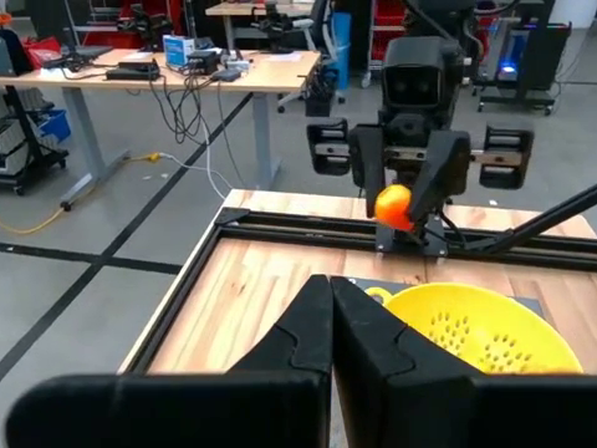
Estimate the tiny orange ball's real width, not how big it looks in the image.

Approximately 2 cm.

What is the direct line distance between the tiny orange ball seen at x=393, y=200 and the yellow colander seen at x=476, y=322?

roughly 15 cm

